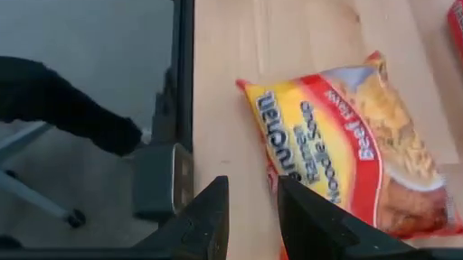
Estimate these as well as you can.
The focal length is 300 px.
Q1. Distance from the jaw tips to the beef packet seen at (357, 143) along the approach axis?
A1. about 7 cm

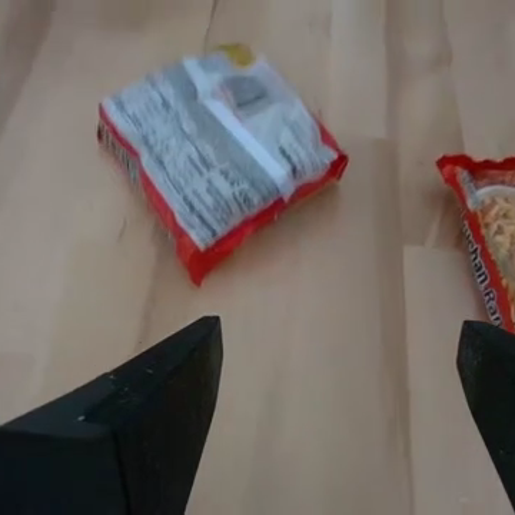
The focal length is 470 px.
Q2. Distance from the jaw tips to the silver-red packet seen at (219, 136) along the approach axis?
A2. about 16 cm

